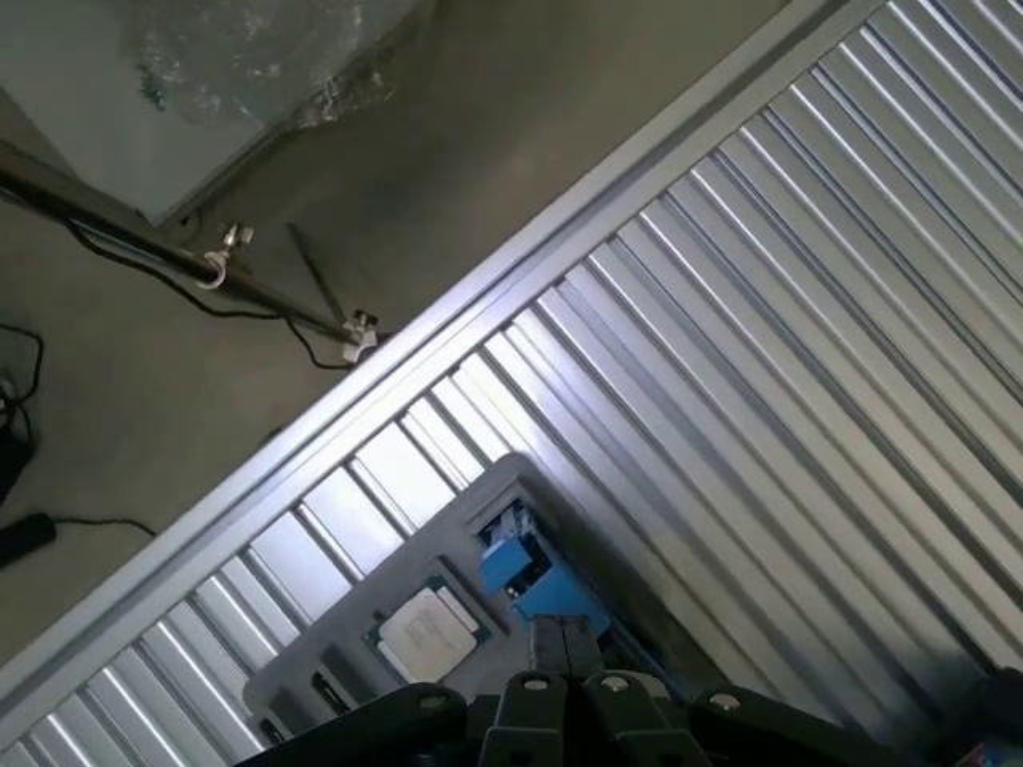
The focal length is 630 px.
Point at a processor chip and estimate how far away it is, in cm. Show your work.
Pixel: (429, 628)
Endpoints: (393, 667), (462, 606)
Apparent size = sqrt((462 - 393)^2 + (667 - 606)^2) = 92 px
True size ≈ 4.9 cm
Distance from the camera = focal length * true size / apparent size = 630 * 4.9 / 92 = 33.6 cm
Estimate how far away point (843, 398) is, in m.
0.359
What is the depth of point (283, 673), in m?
0.343
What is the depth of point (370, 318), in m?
0.890
